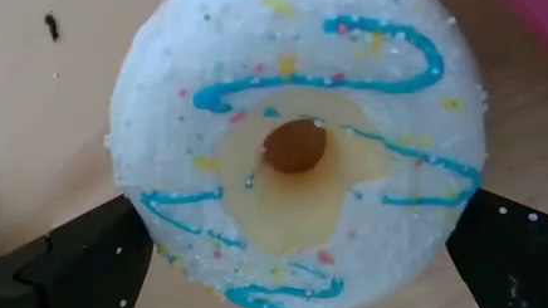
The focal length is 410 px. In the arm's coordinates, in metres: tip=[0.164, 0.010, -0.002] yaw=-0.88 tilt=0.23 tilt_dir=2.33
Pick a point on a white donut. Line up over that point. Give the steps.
White donut: at (298, 137)
Where the gripper would land: (294, 193)
Error right in the picture ≈ 0.001 m
Error up in the picture ≈ 0.020 m
Picture right, in the arm's axes = (cos(yaw), sin(yaw)) = (cos(-0.88), sin(-0.88)) = (0.637, -0.771)
Picture up, in the arm's axes = (-sin(yaw), cos(yaw)) = (0.771, 0.637)
Move = error right × picture right + error up × picture up = 0.001 × (0.637, -0.771) + 0.020 × (0.771, 0.637) = (0.016, 0.012) m
Goal = tip + move = (0.164, 0.010) + (0.016, 0.012) = (0.180, 0.022) m
Distance to move = √(0.016² + 0.012²) = 0.02000 m
Already lined up (within 0.02 m)? 0.02000 ≥ 0.02, so no
